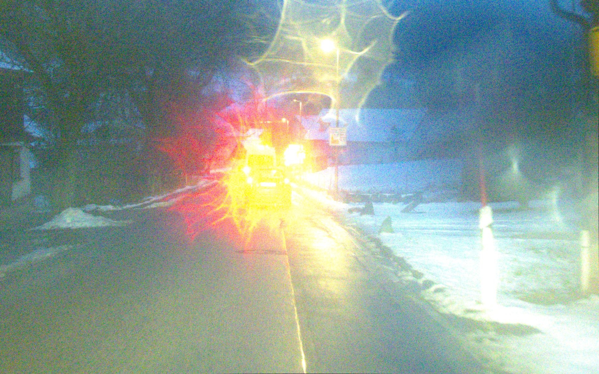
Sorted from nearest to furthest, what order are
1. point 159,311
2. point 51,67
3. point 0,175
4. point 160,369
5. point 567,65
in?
point 567,65 < point 160,369 < point 159,311 < point 51,67 < point 0,175

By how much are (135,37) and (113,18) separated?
246cm

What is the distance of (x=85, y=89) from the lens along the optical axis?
2885 centimetres

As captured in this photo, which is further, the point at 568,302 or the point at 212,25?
the point at 212,25

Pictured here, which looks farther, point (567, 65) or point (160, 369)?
point (160, 369)

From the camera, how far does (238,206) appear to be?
1455 inches

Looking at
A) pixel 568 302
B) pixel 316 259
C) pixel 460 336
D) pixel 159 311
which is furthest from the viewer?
pixel 316 259

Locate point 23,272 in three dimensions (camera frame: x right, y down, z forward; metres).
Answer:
(-4.30, 1.39, 16.79)

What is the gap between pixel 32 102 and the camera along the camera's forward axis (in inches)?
1054

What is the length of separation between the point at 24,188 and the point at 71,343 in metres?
33.2

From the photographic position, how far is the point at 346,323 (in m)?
10.7

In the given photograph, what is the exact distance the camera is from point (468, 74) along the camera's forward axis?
11.3 m

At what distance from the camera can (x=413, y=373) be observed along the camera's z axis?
8283mm

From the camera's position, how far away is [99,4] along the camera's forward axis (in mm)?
28862

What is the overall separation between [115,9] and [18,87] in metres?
5.37

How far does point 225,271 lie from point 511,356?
7.62 metres

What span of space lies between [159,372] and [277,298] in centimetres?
452

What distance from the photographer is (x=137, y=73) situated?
31078 millimetres

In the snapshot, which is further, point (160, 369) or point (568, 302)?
point (568, 302)

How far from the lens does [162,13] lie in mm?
30927

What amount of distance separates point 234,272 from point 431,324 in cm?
463

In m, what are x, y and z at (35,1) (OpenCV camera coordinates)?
(-4.09, -2.81, 16.67)

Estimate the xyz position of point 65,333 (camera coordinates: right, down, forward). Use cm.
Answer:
(-220, 142, 1014)
